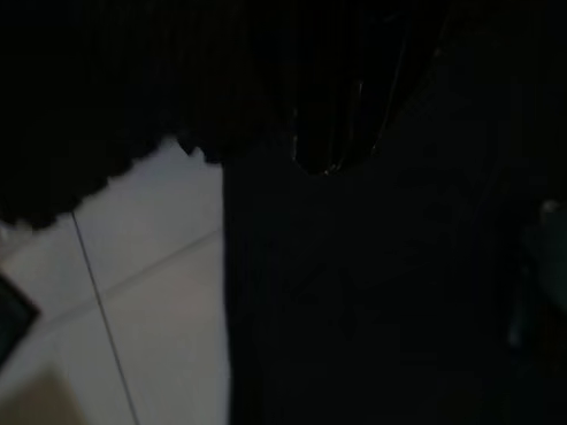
Input: depth of the point at [285, 264]
Report lengths in meters. No need to be exact. Return JSON.
Output: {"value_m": 0.50}
Input: Judge whether the point at [261, 402] lies more than 0.3 m away from the camera. Return JSON.
Output: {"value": true}
Input: From where this photo was taken, how far away is the point at [129, 424] in meters? No need to be exact. Return JSON.
Output: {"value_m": 0.50}
Input: Along the viewing direction, how far away is the point at [128, 360] in meters? No need to be exact. Return JSON.
Output: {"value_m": 0.51}
Input: Give me the depth of the point at [85, 237]. Report lengths in meters. No need to be exact. Return JSON.
Output: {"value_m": 0.53}
Input: Please tell me the depth of the point at [239, 379] as seen from the camera. Report lengths in meters. No need to be exact. Return JSON.
Output: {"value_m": 0.48}
Input: camera to the point at [123, 287] distance pls
Report lengths in meters. No need to be exact. Return JSON.
Output: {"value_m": 0.52}
